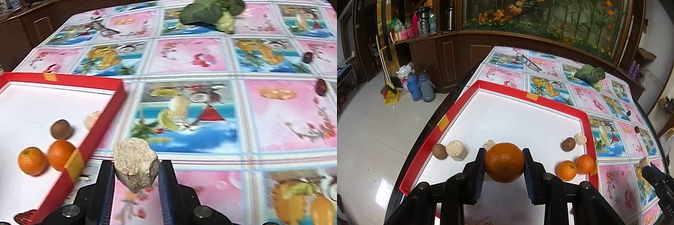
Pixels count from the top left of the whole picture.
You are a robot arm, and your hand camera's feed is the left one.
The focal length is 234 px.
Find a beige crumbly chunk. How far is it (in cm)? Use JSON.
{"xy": [136, 165], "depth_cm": 11.4}
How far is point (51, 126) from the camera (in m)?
0.257
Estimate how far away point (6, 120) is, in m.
0.311
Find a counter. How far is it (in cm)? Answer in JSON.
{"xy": [288, 124], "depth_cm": 21.9}
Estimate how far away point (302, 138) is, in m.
0.200
